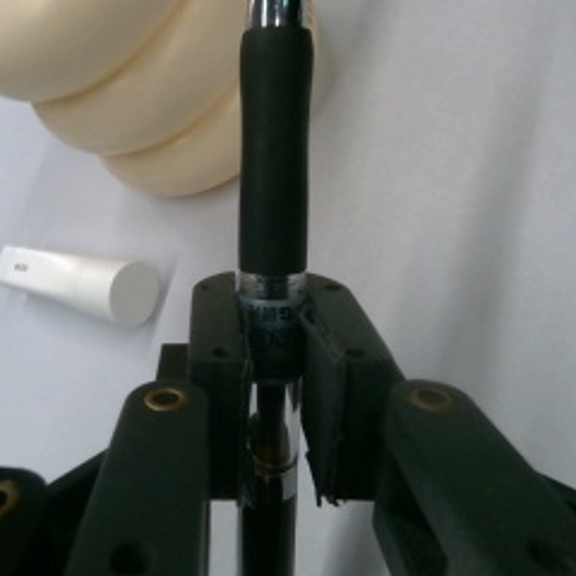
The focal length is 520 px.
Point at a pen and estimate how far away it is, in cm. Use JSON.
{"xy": [274, 154], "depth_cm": 8.3}
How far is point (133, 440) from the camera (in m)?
0.063
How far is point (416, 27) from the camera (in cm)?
17.9
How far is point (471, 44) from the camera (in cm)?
16.5
